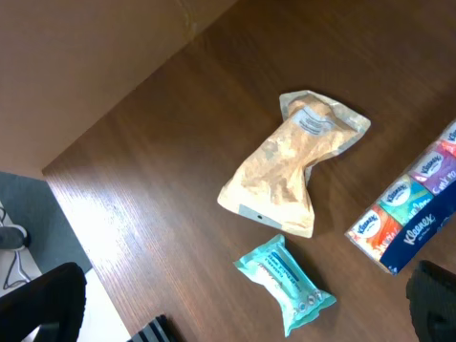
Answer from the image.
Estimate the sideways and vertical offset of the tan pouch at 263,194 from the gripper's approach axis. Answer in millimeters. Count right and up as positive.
(6, -155)
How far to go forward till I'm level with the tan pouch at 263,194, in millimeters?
317
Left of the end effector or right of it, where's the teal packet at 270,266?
right
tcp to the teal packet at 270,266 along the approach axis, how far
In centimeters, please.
24.1
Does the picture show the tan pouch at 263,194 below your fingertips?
no
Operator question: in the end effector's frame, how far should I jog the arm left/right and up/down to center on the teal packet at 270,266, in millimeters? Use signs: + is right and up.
(15, -220)
